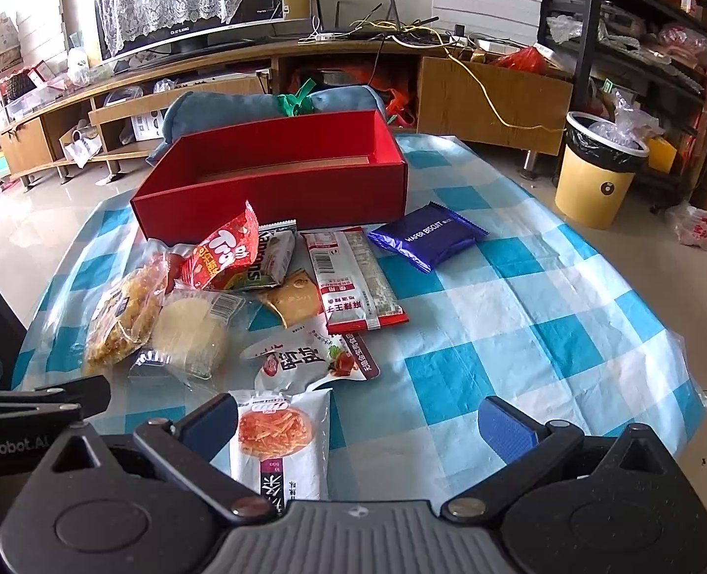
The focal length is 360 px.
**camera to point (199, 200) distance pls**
33.8 cm

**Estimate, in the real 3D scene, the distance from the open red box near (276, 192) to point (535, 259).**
26.4 cm

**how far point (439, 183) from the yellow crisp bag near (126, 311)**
37.7 cm

